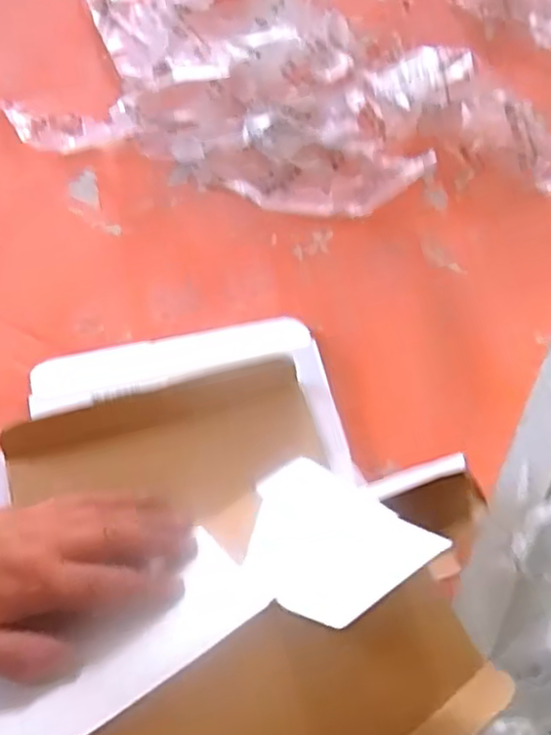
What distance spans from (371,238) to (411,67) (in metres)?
0.155

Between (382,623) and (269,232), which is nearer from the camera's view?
(382,623)

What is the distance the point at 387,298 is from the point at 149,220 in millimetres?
213

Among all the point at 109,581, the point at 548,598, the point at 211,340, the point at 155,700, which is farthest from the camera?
the point at 211,340

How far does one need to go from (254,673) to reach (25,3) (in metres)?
0.684

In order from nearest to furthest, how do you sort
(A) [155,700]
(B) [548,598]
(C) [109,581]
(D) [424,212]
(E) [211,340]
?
(A) [155,700] → (C) [109,581] → (B) [548,598] → (E) [211,340] → (D) [424,212]

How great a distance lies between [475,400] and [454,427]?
2.8 centimetres

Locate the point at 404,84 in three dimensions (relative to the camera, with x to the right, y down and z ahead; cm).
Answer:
(10.9, -24.3, 57.9)

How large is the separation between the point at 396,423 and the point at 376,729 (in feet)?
0.735

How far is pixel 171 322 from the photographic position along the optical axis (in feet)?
1.839

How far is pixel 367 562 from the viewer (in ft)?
1.280

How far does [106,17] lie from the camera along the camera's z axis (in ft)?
2.176

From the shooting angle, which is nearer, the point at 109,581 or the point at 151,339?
the point at 109,581

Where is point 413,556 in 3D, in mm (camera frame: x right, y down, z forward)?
(68, 93, 380)

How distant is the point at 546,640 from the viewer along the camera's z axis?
0.459 meters

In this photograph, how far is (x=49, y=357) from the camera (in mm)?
529

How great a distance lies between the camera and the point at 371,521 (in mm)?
421

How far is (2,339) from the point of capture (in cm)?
53.5

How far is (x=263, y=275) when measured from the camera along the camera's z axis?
1.910ft

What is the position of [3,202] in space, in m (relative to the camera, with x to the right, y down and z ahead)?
(-0.240, -0.146, 0.580)

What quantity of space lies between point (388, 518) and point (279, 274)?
0.240m

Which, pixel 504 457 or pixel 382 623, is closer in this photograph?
pixel 382 623

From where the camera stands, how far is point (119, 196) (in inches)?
23.32
